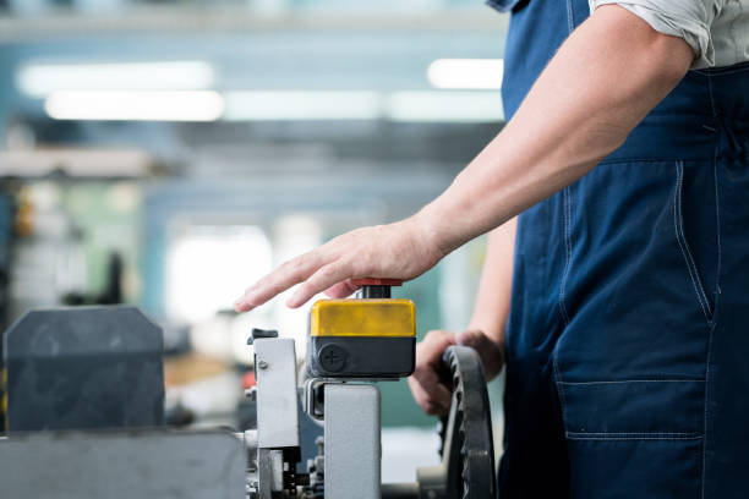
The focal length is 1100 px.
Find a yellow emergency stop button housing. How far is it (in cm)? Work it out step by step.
Position in the image: (362, 338)
Endpoints: (309, 341), (415, 335)
Size in pixels = √((415 − 309)² + (341 − 335)²) = 106 px
Physical size ≈ 9.0 cm
Depth = focal length × physical size ÷ size in pixels = 1100 × 9.0 ÷ 106 = 93.4 cm
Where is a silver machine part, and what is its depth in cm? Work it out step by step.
Position in the image: (277, 393)
Endpoints: (274, 338), (278, 448)
Size in pixels = √((278 − 274)² + (448 − 338)²) = 110 px
Physical size ≈ 9.5 cm
Depth = focal length × physical size ÷ size in pixels = 1100 × 9.5 ÷ 110 = 95.0 cm
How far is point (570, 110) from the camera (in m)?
0.931
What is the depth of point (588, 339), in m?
1.068
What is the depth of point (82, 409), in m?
1.047
